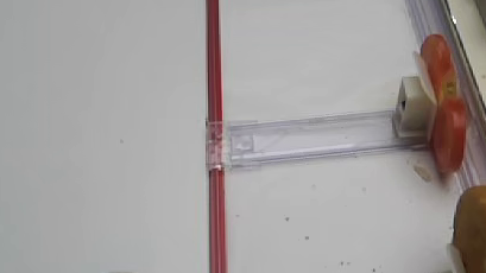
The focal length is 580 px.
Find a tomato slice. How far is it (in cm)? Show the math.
Location: (449, 125)
Opposite edges: (445, 172), (451, 98)
Apparent size = √((451 - 445)² + (172 - 98)²) = 74 px
Physical size ≈ 4.6 cm
Depth = focal length × physical size / apparent size = 580 × 4.6 / 74 = 36.1 cm
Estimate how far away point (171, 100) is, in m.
0.430
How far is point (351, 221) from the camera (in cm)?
37.1
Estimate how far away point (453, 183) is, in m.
0.386
